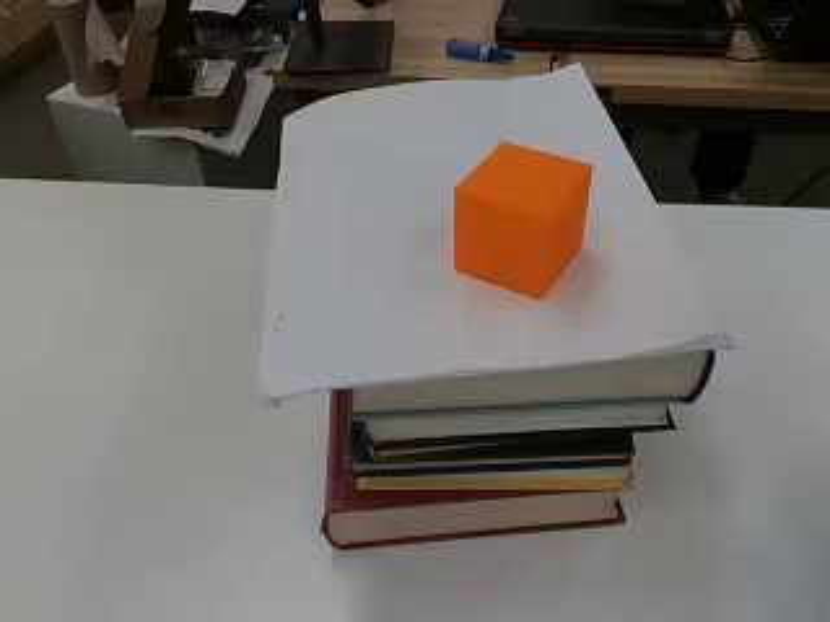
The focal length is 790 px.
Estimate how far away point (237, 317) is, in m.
0.634
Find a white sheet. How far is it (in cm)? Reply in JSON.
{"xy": [390, 244], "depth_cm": 42.9}
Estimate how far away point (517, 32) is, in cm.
124.4
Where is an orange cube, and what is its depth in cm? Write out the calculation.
Pixel: (522, 218)
Edges: (502, 285), (535, 152)
Size in the image = sqrt((535 - 502)^2 + (285 - 152)^2) = 137 px
Real size ≈ 6.8 cm
Distance from the camera = focal length * real size / size in the image = 790 * 6.8 / 137 = 39.2 cm
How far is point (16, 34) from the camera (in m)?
2.779
